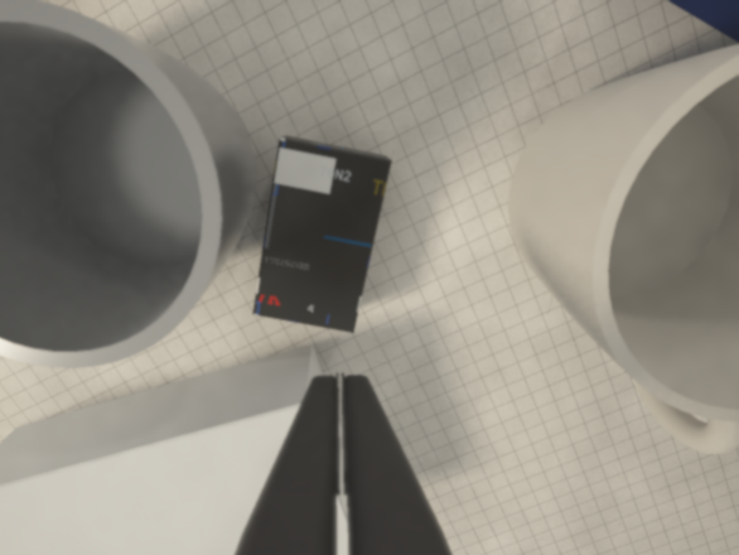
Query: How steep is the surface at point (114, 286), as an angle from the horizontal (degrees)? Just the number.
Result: 87
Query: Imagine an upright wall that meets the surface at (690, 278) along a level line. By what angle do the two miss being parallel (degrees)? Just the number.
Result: 5
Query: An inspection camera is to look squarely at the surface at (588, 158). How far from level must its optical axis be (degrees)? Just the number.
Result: 3
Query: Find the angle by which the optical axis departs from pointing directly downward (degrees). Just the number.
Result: 17
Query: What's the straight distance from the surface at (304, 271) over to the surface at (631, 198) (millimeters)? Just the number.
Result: 131
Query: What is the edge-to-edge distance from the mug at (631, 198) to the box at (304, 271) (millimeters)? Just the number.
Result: 49
